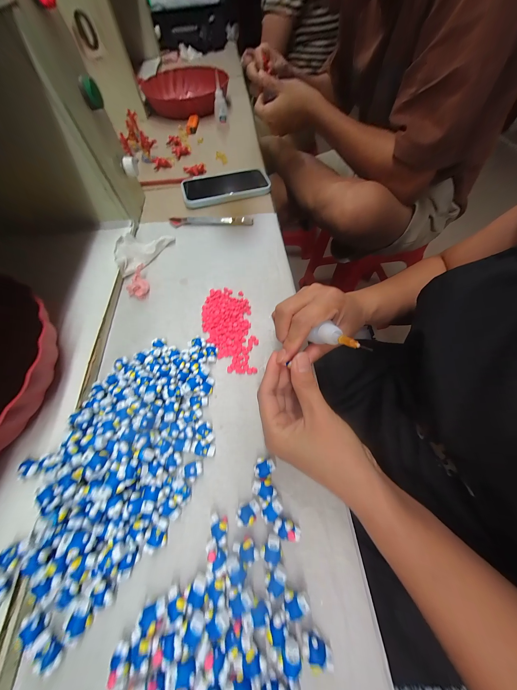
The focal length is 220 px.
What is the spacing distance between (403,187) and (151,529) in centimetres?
60.4

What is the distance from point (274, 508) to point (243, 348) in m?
0.160

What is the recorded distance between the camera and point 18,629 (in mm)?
153

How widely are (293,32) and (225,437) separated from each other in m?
1.058

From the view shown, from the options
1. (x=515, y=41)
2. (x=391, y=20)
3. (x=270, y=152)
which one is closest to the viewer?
(x=515, y=41)

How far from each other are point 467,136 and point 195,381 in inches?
23.14

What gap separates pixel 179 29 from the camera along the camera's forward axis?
91.1cm

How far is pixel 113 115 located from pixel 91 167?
555 mm

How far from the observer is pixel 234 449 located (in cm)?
21.3

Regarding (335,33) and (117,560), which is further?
(335,33)

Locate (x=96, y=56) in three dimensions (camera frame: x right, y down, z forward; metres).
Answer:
(-0.379, -0.672, 0.506)

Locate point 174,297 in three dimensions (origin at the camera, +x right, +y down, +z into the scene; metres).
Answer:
(-0.118, -0.066, 0.306)

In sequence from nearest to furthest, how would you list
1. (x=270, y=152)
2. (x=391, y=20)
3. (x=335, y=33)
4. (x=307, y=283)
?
1. (x=391, y=20)
2. (x=270, y=152)
3. (x=335, y=33)
4. (x=307, y=283)

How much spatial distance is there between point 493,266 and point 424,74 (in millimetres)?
335

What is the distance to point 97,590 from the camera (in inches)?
6.35

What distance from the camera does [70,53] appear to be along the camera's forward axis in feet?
0.825

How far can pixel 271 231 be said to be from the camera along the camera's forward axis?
1.193 ft

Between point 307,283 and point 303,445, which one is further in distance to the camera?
point 307,283

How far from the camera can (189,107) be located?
0.548 metres

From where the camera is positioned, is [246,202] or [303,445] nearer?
[303,445]

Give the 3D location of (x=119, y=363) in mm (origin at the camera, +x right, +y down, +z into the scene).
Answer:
(-159, 21, 249)

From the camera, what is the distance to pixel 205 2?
0.818 metres

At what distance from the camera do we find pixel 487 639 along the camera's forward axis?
131 millimetres
